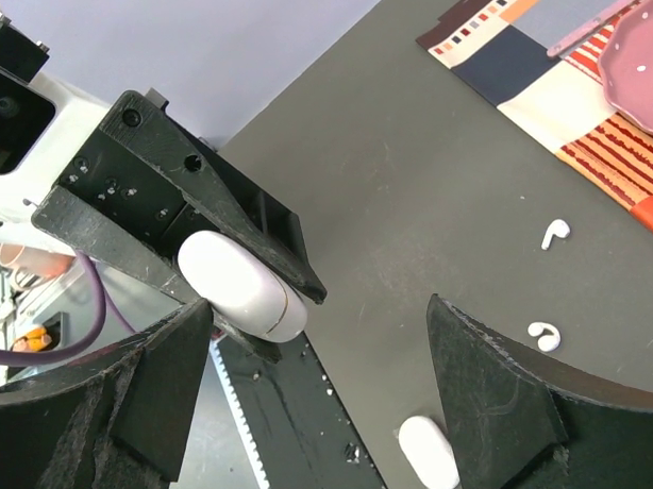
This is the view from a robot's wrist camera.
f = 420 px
(1) Tell me which of point <211, 185> and point <478, 35> is more distant from the lens. Use a full sentence.
Solution: Ranking point <211, 185> and point <478, 35> by depth, the farther comes out as point <478, 35>.
(2) is point <200, 114> behind point <360, 83> depth-wise
Write 1 for yes and 0 for no.
Solution: 1
(3) Check which of point <387, 64> and point <33, 241> is farther from the camera. Use a full sentence.
Solution: Depth comparison of point <387, 64> and point <33, 241>: the farther is point <387, 64>.
